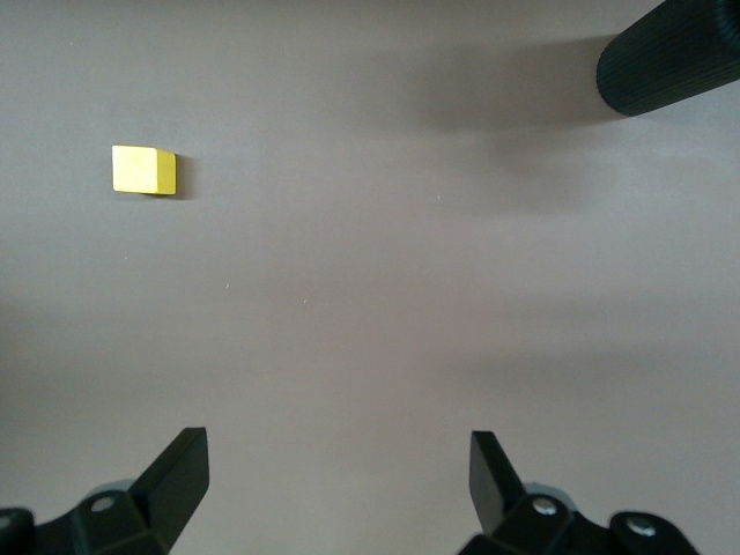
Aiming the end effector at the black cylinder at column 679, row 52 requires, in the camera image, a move up.
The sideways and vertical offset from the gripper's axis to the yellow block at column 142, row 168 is 23.7 cm left and 14.3 cm up.
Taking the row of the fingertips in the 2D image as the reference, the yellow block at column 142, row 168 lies above it.
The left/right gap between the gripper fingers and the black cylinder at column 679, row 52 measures 26.5 cm right.
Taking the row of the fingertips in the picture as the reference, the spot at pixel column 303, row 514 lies below it.
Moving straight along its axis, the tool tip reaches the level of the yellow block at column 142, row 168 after 34.2 cm.
